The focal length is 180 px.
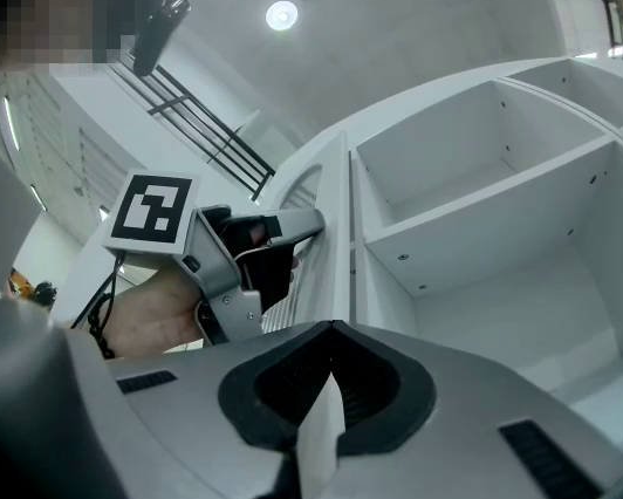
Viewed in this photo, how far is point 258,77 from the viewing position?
256.1cm

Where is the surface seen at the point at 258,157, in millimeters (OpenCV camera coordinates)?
(-747, -1234, 2199)

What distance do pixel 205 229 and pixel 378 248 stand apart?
0.194m

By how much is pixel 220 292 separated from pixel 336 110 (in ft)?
15.435

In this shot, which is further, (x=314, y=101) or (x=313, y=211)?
(x=314, y=101)

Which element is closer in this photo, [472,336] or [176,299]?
[176,299]

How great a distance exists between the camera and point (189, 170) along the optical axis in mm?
1307

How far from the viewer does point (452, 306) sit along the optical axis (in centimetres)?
28.2

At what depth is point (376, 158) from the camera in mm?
407

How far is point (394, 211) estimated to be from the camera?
1.638ft

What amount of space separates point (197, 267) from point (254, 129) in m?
3.844

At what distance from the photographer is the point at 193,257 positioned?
0.360 feet

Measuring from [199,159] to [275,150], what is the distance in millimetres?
2279

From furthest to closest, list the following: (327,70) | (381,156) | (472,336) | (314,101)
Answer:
(314,101)
(327,70)
(381,156)
(472,336)

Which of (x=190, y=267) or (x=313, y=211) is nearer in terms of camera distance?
(x=190, y=267)

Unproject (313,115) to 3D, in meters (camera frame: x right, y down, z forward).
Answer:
(-0.023, -3.224, 3.607)

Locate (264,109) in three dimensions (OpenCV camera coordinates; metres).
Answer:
(-0.923, -2.509, 2.644)

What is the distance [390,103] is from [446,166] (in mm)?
1187

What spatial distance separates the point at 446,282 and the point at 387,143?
35.0 centimetres

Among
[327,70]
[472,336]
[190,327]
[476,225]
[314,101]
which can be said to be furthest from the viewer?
[314,101]

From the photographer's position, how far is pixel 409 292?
12.54 inches

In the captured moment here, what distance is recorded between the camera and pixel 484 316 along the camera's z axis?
0.753 feet

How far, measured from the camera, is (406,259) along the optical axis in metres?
0.231
